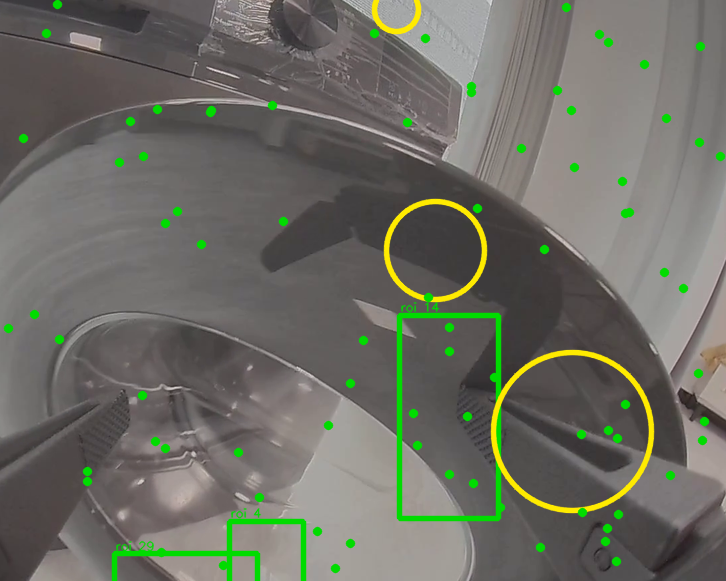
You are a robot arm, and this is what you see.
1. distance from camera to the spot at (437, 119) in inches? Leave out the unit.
16.3
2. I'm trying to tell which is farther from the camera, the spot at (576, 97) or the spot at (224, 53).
spot at (576, 97)
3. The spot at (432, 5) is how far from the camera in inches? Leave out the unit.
47.5
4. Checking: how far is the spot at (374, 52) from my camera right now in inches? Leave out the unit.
11.9
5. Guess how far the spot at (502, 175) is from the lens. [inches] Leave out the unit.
76.0
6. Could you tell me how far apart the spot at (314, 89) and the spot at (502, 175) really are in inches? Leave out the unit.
75.8
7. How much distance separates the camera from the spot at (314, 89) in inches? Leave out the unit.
10.8
